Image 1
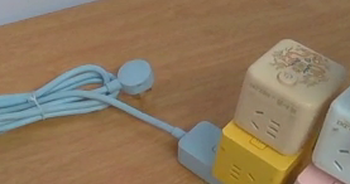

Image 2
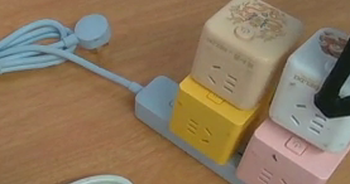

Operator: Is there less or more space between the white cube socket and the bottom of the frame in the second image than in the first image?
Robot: More.
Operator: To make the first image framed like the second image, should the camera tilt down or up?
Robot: Down.
